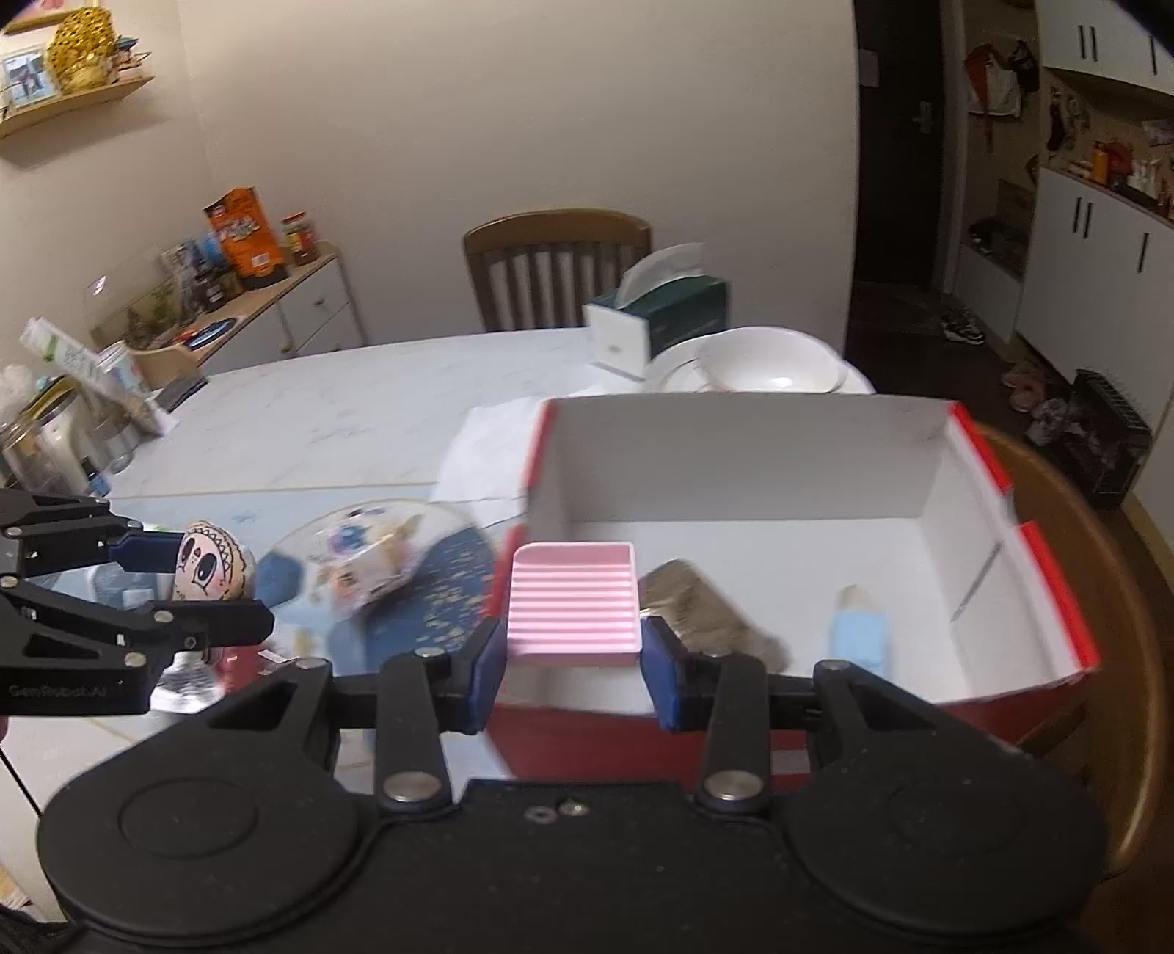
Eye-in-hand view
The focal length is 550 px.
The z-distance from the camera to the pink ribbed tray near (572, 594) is 16.2 centimetres.
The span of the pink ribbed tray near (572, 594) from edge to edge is 3.8 centimetres.
